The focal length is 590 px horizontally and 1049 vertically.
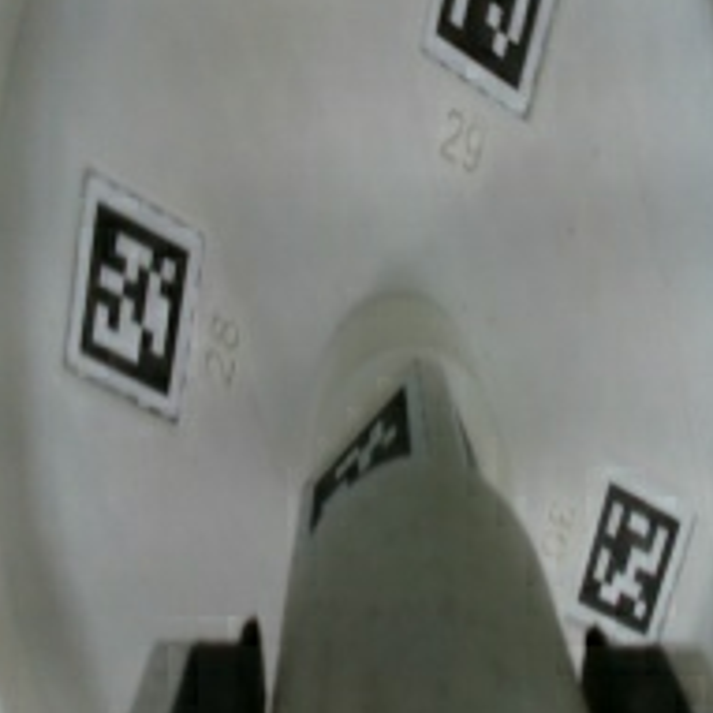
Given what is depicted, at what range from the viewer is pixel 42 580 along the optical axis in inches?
5.60

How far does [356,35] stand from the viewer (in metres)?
0.125

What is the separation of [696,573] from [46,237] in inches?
6.29

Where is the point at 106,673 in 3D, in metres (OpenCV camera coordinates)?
(-0.061, 0.044, 0.147)

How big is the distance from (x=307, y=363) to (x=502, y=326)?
1.78 inches

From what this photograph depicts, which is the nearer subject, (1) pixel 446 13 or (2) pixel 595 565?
(1) pixel 446 13

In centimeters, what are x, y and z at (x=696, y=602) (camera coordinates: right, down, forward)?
(8.7, 3.5, 14.7)

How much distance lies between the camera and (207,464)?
5.49 inches

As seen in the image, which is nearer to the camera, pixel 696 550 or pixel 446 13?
pixel 446 13

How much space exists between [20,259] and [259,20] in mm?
60

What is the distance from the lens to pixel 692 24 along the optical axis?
0.125 meters

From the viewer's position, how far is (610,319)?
0.444ft

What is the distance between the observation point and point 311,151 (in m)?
0.129

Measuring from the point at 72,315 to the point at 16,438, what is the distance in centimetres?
2.1

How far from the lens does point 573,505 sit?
0.468 ft

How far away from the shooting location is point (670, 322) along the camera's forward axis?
0.444ft

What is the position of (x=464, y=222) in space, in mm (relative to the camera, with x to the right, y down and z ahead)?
(24, -17, 131)

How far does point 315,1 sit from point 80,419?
0.245 feet

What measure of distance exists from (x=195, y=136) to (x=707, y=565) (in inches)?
5.35

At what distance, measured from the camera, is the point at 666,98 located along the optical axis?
127 millimetres
